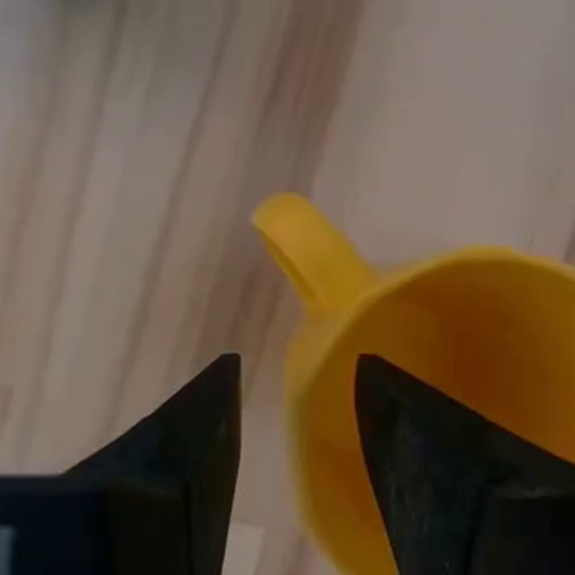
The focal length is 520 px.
Q: A point one quarter of the way from the yellow-dotted mug @ (492, 320) toward the handle @ (329, 273) lies on which side of the yellow-dotted mug @ (492, 320), left or right?
A: left
Q: From the camera's view, does putting your hand on the right side of the handle @ (329, 273) and pushing move the handle @ (329, 273) toward the yellow-dotted mug @ (492, 320)?
A: no
